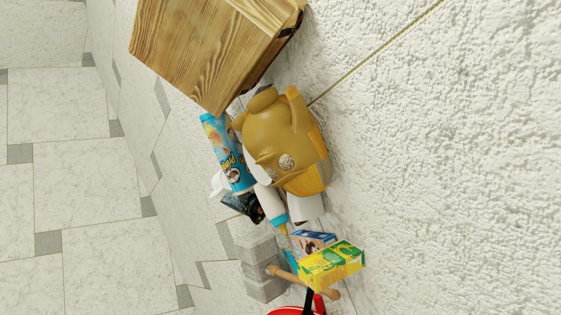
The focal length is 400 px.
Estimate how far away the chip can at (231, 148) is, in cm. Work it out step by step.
Edge pixels: (208, 112), (244, 193)
Real size parallel to the image plane: about 23.2 cm
Apparent size = sqrt((244 - 208)^2 + (193 - 112)^2) = 89 px
Depth = focal length * real size / apparent size = 400 * 23.2 / 89 = 104.3 cm
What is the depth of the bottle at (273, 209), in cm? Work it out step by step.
Edge pixels: (262, 184), (286, 235)
Real size parallel to the image plane: about 13.9 cm
Apparent size = sqrt((286 - 262)^2 + (235 - 184)^2) = 56 px
Depth = focal length * real size / apparent size = 400 * 13.9 / 56 = 99.3 cm
